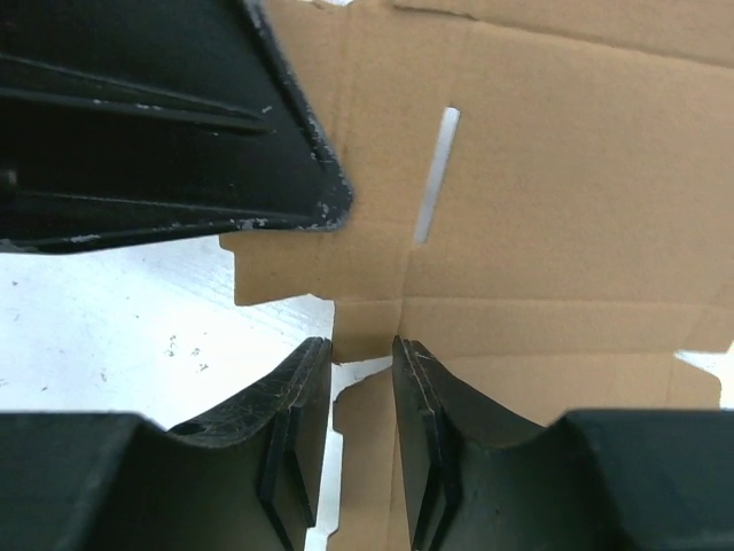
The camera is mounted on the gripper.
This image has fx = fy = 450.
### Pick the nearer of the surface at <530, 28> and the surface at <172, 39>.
surface at <172, 39>

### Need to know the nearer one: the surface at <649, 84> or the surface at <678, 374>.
surface at <649, 84>

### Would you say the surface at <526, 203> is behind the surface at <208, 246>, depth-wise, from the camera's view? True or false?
false

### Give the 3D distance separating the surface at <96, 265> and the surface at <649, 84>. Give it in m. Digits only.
0.222

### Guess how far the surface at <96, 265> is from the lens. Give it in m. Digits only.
0.203

